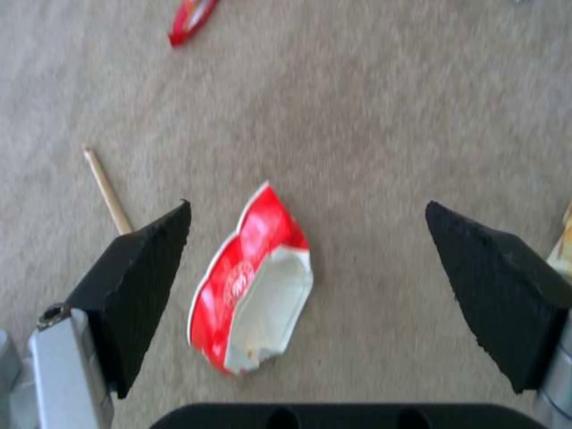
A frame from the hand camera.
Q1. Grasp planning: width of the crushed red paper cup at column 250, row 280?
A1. I'd say 11.2 centimeters.

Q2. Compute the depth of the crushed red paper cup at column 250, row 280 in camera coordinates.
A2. Estimated at 29.3 centimeters.

